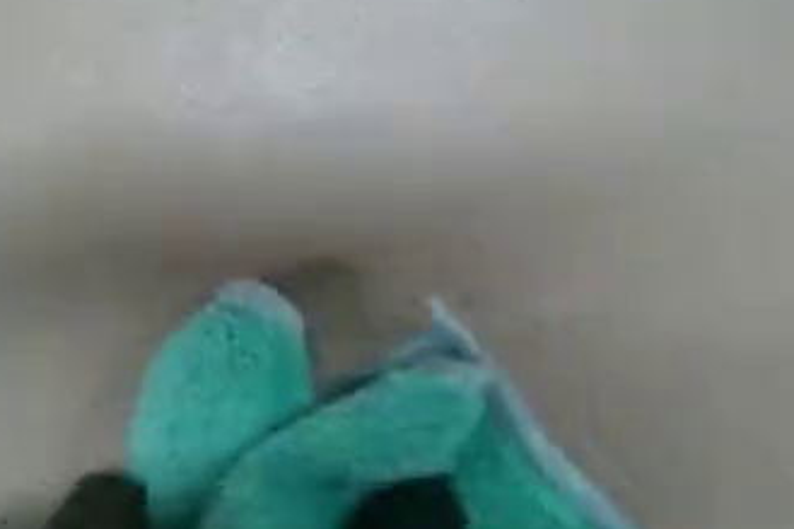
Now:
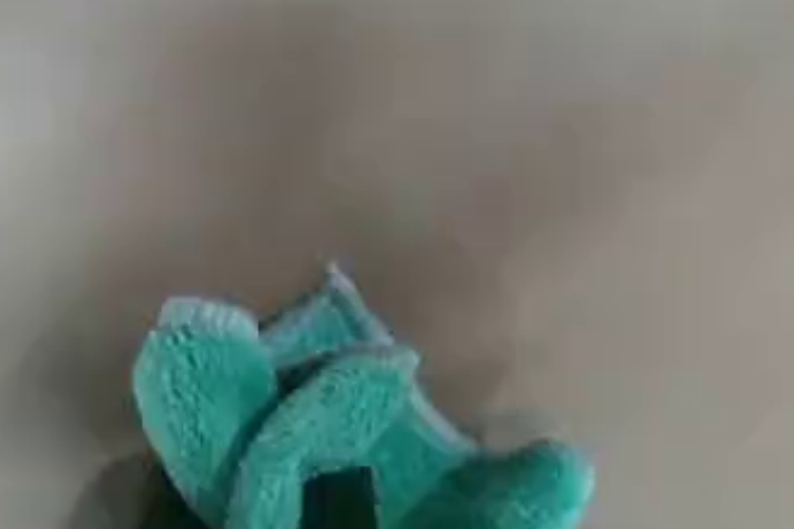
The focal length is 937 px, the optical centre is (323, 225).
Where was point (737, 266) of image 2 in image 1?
out of view
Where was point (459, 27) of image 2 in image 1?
out of view
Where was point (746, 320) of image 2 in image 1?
out of view
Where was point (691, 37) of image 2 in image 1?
out of view
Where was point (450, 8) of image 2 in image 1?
out of view
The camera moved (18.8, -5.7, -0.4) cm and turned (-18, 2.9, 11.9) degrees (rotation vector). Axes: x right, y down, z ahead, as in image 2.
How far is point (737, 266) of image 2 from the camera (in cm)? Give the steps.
Match in image 1: out of view, so can't triangulate
Depth ≈ 20.1 cm
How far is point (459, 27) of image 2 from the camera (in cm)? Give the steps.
Match in image 1: out of view, so can't triangulate
Depth ≈ 17.3 cm
